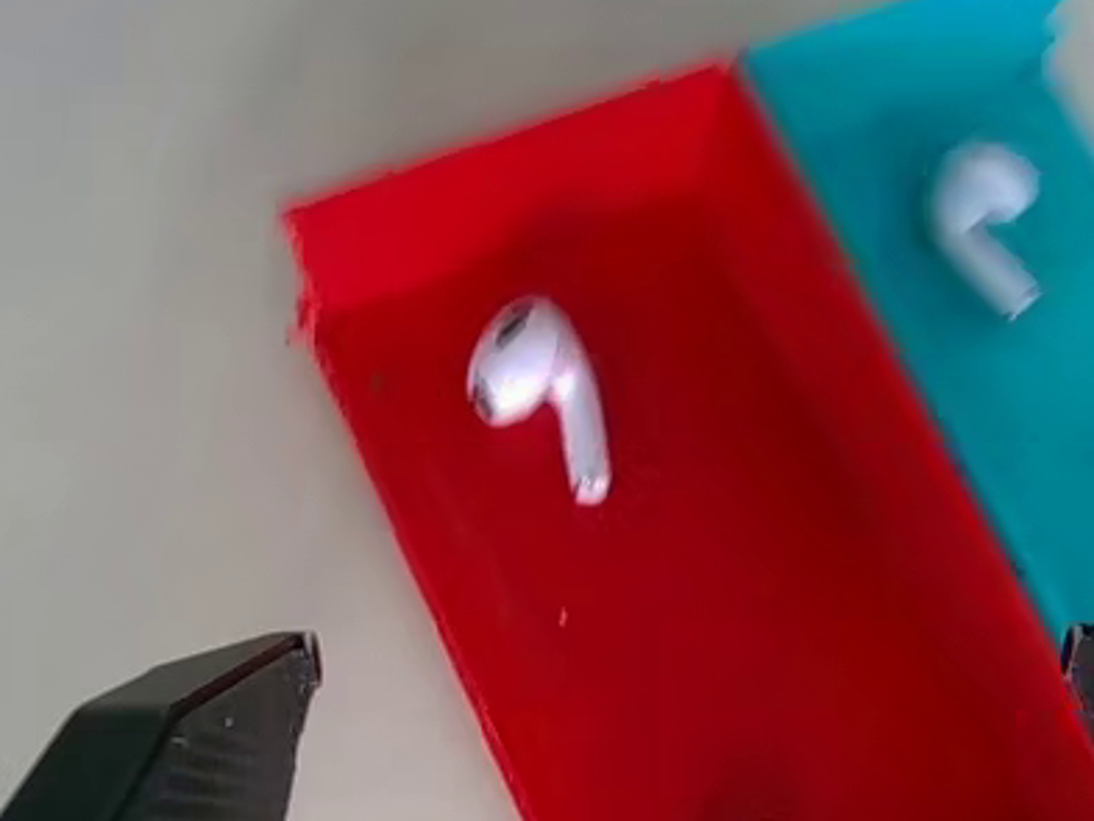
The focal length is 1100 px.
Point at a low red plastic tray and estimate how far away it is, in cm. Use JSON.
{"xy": [605, 633], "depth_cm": 19.6}
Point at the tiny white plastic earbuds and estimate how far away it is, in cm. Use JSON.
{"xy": [552, 388], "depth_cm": 19.4}
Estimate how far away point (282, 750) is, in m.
0.096
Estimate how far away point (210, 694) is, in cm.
8.1
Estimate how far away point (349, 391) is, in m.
0.202
